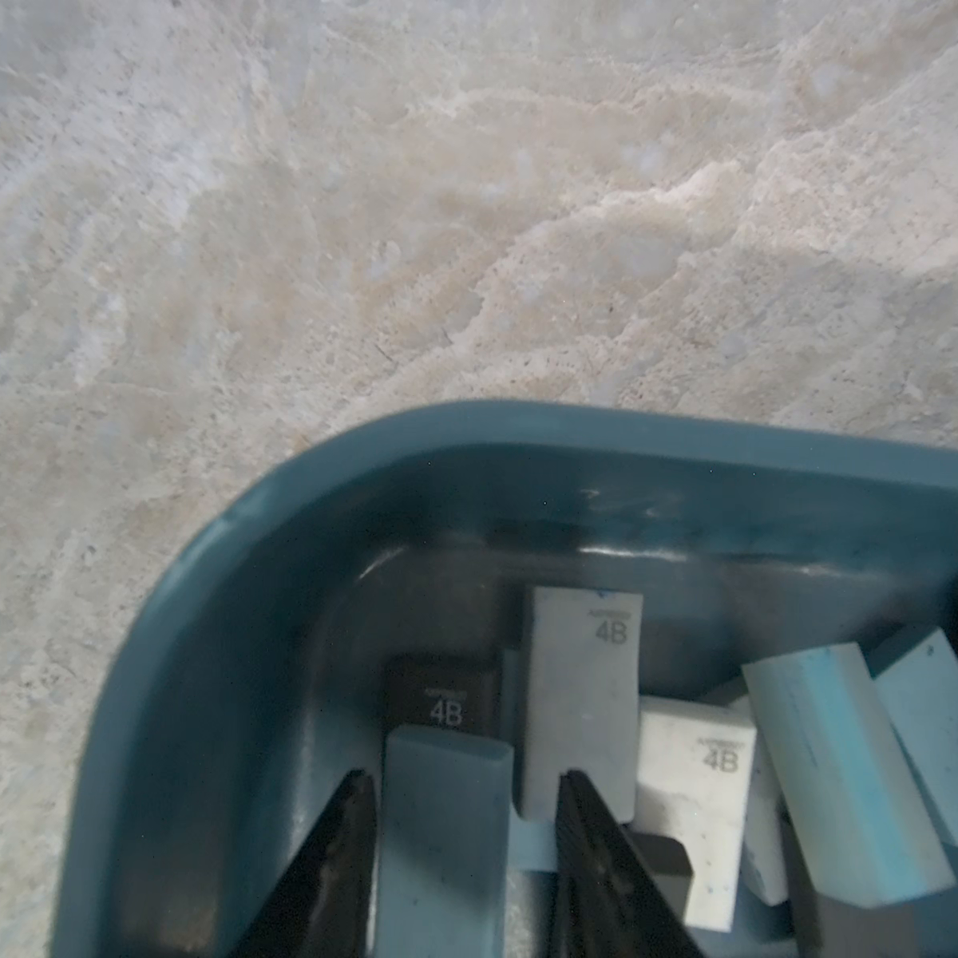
To reach the light blue eraser at (924, 686), the hand has to go right.
The fingertips would come level with the light blue eraser at (924, 686) after a forward move of 35 mm.
